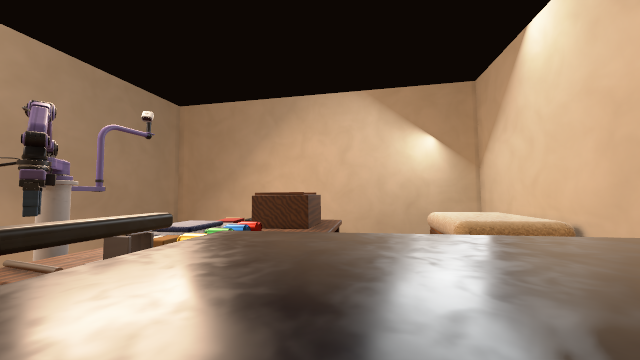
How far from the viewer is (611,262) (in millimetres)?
189

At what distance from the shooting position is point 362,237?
31.0 centimetres

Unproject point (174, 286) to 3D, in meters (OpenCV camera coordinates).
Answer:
(-0.085, 0.062, 0.149)

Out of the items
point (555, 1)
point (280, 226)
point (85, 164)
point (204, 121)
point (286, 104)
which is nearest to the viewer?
point (280, 226)

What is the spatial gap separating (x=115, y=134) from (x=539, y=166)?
4545 mm

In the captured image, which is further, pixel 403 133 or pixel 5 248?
pixel 403 133

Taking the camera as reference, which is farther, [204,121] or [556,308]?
[204,121]

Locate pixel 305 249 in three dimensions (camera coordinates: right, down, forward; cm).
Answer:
(-1.4, 6.7, 24.5)

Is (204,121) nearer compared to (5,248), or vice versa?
(5,248)

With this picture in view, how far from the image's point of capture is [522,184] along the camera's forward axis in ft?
7.88

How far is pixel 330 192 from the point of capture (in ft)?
12.09

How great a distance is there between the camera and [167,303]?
0.411 feet

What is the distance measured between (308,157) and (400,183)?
53.82 inches

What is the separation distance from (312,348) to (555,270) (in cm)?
18.2

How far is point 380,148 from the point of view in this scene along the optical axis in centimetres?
358.2

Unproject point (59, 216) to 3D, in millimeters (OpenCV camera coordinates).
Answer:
(-1230, 172, 1197)

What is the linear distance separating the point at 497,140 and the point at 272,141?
2924 millimetres

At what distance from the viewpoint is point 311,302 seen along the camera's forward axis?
0.12 meters

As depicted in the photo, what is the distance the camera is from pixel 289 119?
12.684 feet

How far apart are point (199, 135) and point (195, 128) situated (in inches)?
5.62

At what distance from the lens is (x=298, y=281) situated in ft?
0.51

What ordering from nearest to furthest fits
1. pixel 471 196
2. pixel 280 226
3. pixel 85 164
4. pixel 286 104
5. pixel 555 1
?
pixel 280 226 < pixel 555 1 < pixel 85 164 < pixel 471 196 < pixel 286 104

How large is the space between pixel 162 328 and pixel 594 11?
2605 millimetres
